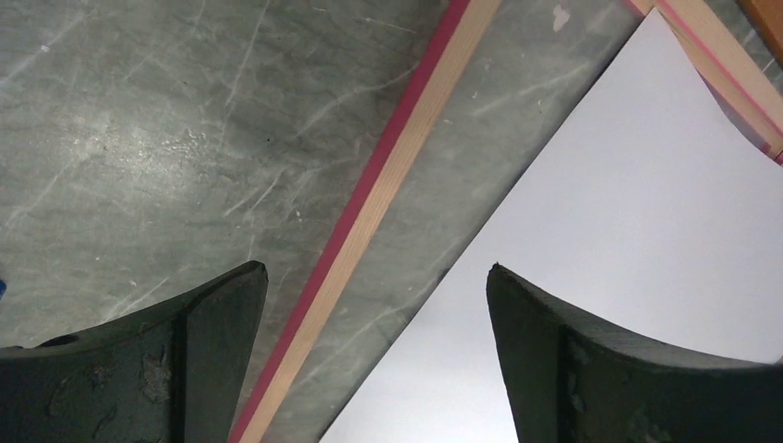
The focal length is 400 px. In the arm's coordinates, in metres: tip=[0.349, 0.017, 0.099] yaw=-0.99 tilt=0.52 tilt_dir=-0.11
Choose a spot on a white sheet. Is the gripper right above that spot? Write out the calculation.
White sheet: at (634, 223)
Spot straight below the gripper: (325, 183)
Error right in the image ≈ 0.255 m
Error up in the image ≈ -0.068 m
Image right, in the arm's axes = (cos(yaw), sin(yaw)) = (cos(-0.99), sin(-0.99)) = (0.549, -0.836)
Image up, in the arm's axes = (-sin(yaw), cos(yaw)) = (0.836, 0.549)
Move = error right × image right + error up × image up = 0.255 × (0.549, -0.836) + (-0.068) × (0.836, 0.549) = (0.083, -0.251) m
New position = tip + move = (0.349, 0.017) + (0.083, -0.251) = (0.432, -0.234) m
Length of the move = √(0.083² + (-0.251)²) = 0.264 m
Lined up (within 0.02 m)? 0.264 ≥ 0.02, so no
